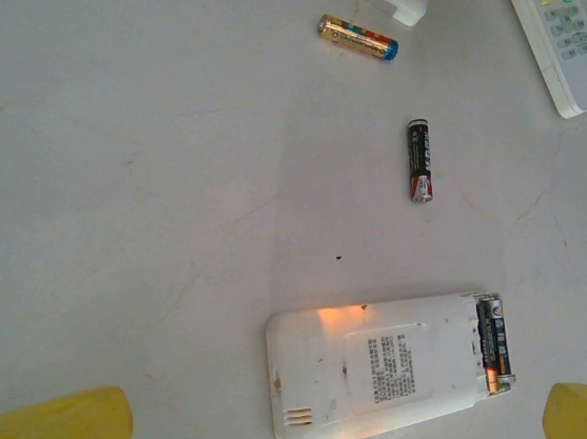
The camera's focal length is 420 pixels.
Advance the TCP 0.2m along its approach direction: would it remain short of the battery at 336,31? No
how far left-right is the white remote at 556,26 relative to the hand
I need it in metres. 0.146m right
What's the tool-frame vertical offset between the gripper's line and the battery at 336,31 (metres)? 0.082m up
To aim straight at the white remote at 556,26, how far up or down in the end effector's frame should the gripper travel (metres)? 0.089m up
